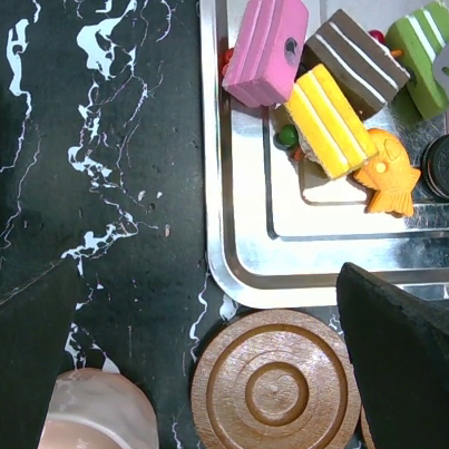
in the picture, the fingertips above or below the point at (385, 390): above
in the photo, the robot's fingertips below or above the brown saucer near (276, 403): above
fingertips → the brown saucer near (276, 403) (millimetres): 168
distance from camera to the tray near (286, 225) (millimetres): 290
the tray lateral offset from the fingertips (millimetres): right 52
